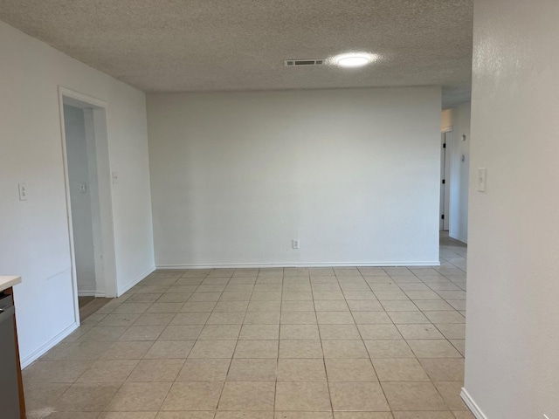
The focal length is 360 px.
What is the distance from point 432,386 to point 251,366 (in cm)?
115

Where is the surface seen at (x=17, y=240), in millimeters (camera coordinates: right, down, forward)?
(-1791, 212, 2432)

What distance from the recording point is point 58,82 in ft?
9.69

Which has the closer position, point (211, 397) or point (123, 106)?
point (211, 397)

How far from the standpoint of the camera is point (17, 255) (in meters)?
2.43

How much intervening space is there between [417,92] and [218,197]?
2940 millimetres

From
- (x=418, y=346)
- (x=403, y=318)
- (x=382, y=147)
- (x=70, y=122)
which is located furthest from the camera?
(x=382, y=147)

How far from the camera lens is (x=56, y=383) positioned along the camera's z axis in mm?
2287

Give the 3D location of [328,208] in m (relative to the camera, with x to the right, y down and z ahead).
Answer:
(0.66, -0.02, 4.79)

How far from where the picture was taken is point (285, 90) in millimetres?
4641

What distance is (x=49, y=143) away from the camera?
2.80m

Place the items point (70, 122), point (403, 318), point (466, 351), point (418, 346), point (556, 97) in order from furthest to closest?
point (70, 122), point (403, 318), point (418, 346), point (466, 351), point (556, 97)

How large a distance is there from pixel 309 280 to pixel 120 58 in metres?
3.06

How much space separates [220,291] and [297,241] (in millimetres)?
1334

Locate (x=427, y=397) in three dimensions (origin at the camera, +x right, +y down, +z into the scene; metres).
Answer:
(0.86, 1.09, 2.07)

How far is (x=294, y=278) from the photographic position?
438 cm

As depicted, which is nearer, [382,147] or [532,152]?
[532,152]

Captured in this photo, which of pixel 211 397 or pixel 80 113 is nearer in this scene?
pixel 211 397

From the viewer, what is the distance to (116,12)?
7.49ft

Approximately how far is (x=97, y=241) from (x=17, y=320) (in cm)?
150

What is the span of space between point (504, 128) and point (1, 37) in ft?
9.95

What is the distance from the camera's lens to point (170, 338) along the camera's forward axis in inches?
113

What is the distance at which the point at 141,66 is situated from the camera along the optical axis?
3.48m
